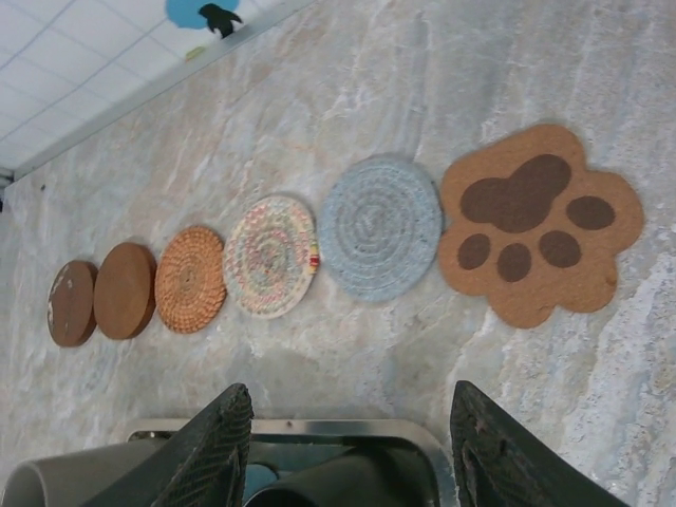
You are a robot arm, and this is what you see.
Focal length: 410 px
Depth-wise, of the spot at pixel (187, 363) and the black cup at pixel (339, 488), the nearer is the black cup at pixel (339, 488).
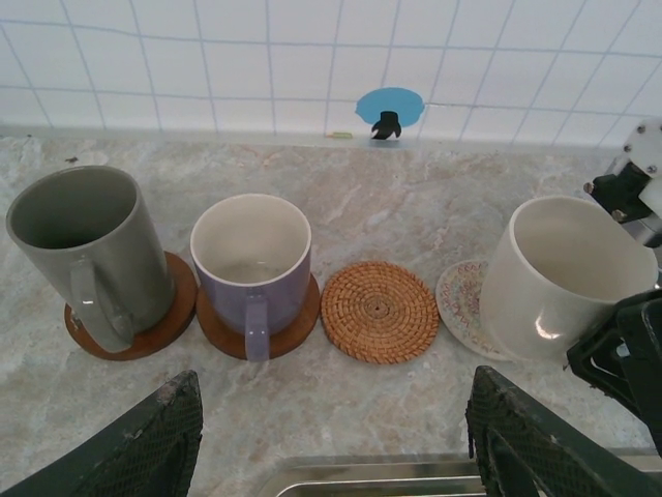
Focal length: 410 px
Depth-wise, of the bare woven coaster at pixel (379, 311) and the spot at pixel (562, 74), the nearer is the bare woven coaster at pixel (379, 311).
